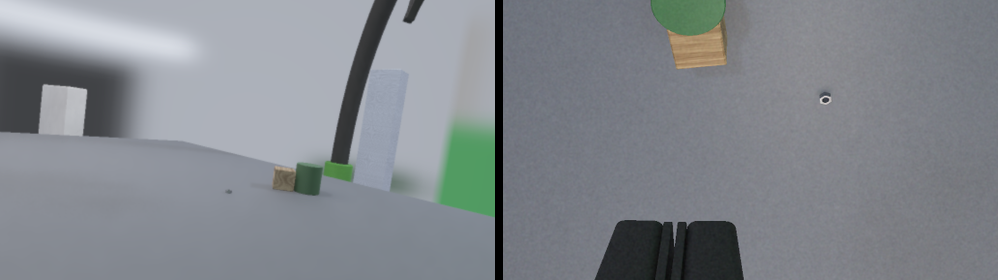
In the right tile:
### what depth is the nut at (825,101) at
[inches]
That's 21 inches.

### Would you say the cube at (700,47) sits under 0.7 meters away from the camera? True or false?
True.

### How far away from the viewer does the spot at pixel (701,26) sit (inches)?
I'd estimate 16 inches.

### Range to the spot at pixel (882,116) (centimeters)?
It's about 54 centimeters away.

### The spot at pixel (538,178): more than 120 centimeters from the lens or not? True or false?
False.

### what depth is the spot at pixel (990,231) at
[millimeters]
I'd estimate 678 millimeters.

